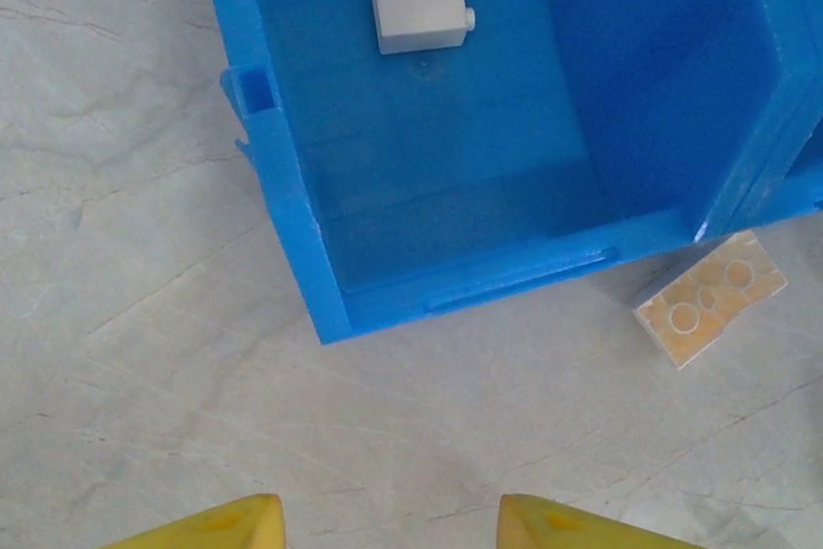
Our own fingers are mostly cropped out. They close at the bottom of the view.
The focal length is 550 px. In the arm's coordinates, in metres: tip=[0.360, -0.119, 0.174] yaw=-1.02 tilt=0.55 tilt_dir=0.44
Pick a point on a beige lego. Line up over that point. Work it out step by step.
Beige lego: at (687, 315)
Going straight down, the gripper lands at: (365, 428)
Error right in the picture ~ 0.138 m
Error up in the picture ~ 0.048 m
Picture right, in the arm's axes = (cos(yaw), sin(yaw)) = (cos(-1.02), sin(-1.02)) = (0.523, -0.852)
Picture up, in the arm's axes = (-sin(yaw), cos(yaw)) = (0.852, 0.523)
Move = error right * picture right + error up * picture up = 0.138 * (0.523, -0.852) + 0.048 * (0.852, 0.523) = (0.113, -0.092) m
Target = tip + move = (0.360, -0.119) + (0.113, -0.092) = (0.473, -0.211) m
Length of the move = sqrt(0.113**2 + (-0.092)**2) = 0.146 m
Lined up before moving (within 0.02 m)? 0.146 >= 0.02, so no
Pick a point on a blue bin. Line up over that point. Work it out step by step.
Blue bin: at (609, 124)
Going straight down, the gripper lands at: (365, 428)
Error right in the picture ~ 0.104 m
Error up in the picture ~ 0.129 m
Picture right, in the arm's axes = (cos(yaw), sin(yaw)) = (cos(-1.02), sin(-1.02)) = (0.523, -0.852)
Picture up, in the arm's axes = (-sin(yaw), cos(yaw)) = (0.852, 0.523)
Move = error right * picture right + error up * picture up = 0.104 * (0.523, -0.852) + 0.129 * (0.852, 0.523) = (0.164, -0.021) m
Target = tip + move = (0.360, -0.119) + (0.164, -0.021) = (0.524, -0.140) m
Length of the move = sqrt(0.164**2 + (-0.021)**2) = 0.165 m
Lined up before moving (within 0.02 m)? 0.165 >= 0.02, so no
